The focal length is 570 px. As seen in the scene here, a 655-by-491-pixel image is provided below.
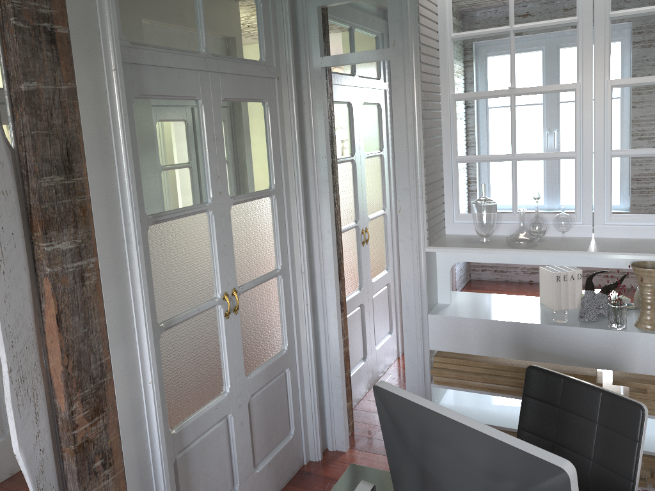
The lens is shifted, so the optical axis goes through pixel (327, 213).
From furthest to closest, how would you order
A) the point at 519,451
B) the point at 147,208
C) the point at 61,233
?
the point at 147,208 → the point at 61,233 → the point at 519,451

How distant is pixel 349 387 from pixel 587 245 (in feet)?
5.20

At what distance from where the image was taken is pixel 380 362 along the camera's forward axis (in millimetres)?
4139

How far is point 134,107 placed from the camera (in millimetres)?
2014

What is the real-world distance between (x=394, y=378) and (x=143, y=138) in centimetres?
278

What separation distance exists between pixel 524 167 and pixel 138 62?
1920 mm

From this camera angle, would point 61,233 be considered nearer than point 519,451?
No

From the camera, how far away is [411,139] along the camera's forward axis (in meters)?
2.74

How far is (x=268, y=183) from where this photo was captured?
281 centimetres

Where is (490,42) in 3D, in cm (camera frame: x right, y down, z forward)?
(82, -87, 287)

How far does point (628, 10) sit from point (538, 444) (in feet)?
6.37

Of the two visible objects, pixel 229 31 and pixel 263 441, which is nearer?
pixel 229 31

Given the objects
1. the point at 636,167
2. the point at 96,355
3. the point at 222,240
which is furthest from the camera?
the point at 636,167

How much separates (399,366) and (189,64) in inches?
115

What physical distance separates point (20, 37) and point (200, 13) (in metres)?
0.90

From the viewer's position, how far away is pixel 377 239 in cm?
413

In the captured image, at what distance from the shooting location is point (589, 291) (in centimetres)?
268

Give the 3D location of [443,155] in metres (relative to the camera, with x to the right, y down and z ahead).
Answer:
(0.62, -0.32, 3.04)

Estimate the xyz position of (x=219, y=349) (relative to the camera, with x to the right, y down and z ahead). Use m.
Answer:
(-0.47, 0.59, 2.47)

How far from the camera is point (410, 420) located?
1234mm

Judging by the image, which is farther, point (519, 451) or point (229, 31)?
point (229, 31)

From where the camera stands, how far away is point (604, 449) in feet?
5.92

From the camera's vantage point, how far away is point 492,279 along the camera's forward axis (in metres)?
6.48
